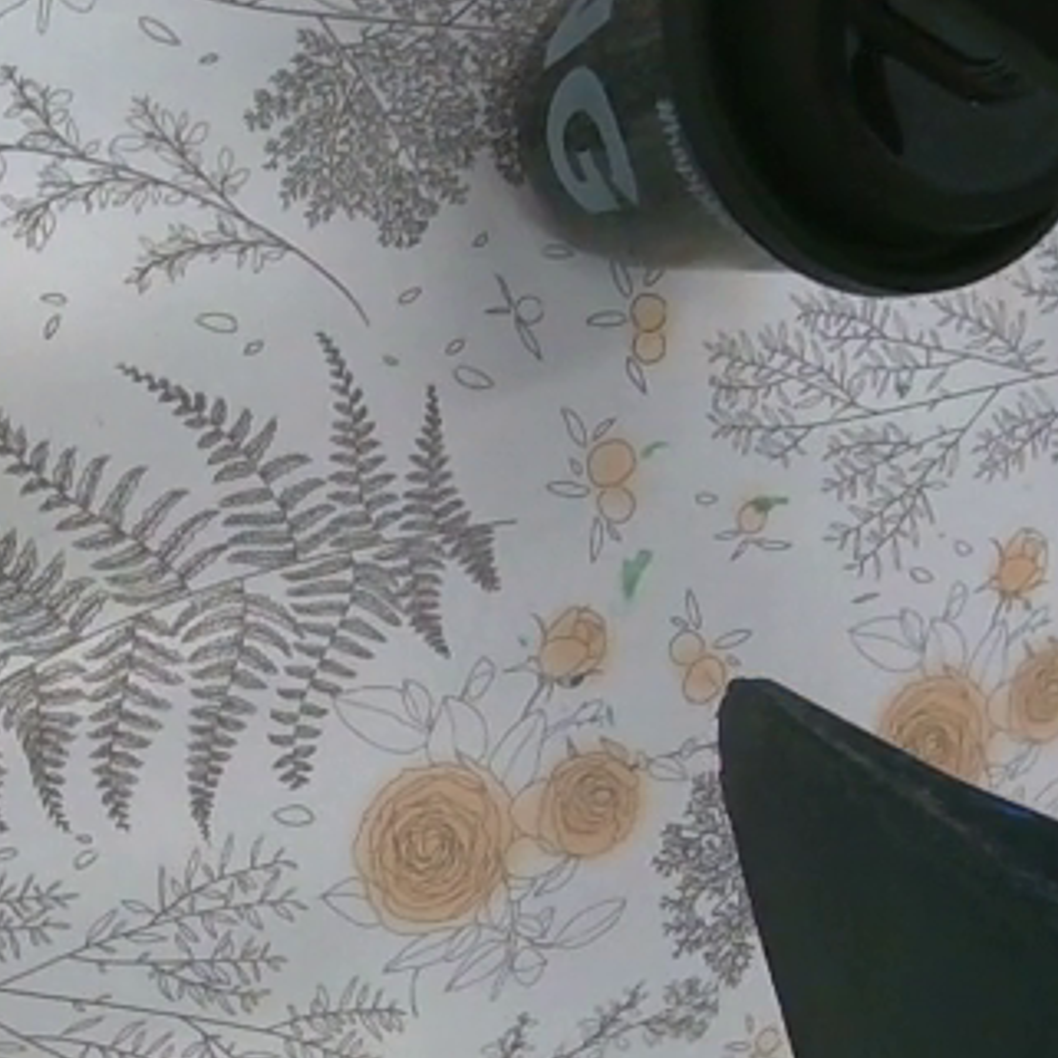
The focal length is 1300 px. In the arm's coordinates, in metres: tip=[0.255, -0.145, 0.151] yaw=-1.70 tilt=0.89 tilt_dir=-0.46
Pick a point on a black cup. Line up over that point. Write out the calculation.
Black cup: pixel (739, 107)
Spot straight below the gripper: (114, 606)
Error right in the image ~ 0.078 m
Error up in the image ~ 0.085 m
Image right, in the arm's axes = (cos(yaw), sin(yaw)) = (cos(-1.70), sin(-1.70)) = (-0.129, -0.992)
Image up, in the arm's axes = (-sin(yaw), cos(yaw)) = (0.992, -0.129)
Move = error right * image right + error up * image up = 0.078 * (-0.129, -0.992) + 0.085 * (0.992, -0.129) = (0.074, -0.088) m
Target = tip + move = (0.255, -0.145) + (0.074, -0.088) = (0.329, -0.233) m
Length of the move = sqrt(0.074**2 + (-0.088)**2) = 0.115 m
Already lined up (within 0.02 m)? 0.115 >= 0.02, so no
